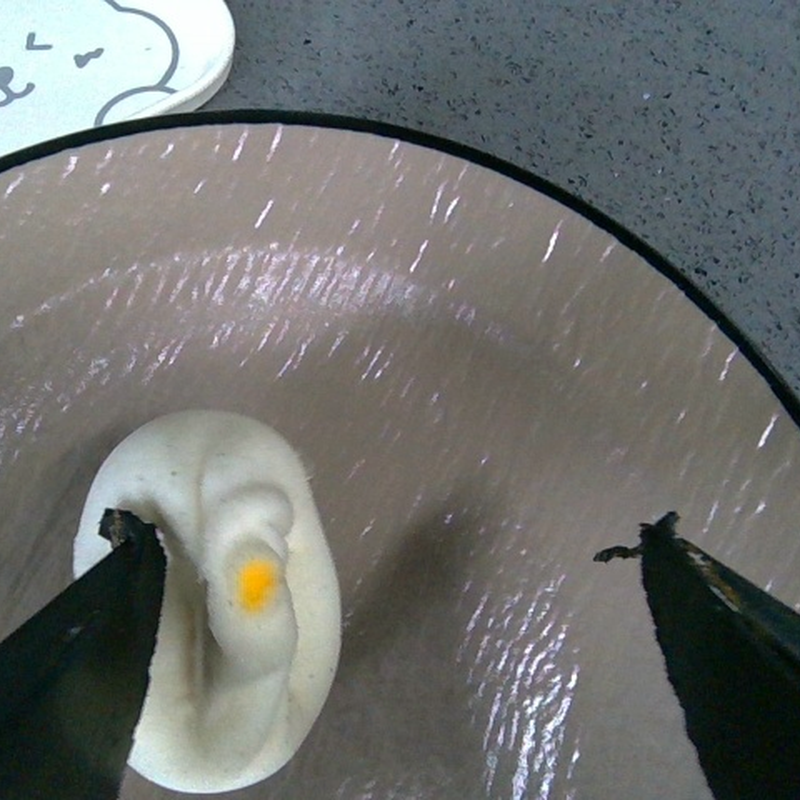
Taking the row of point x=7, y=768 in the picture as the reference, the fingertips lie above it.
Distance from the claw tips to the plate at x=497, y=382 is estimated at 6 cm.
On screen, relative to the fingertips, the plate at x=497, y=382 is higher.
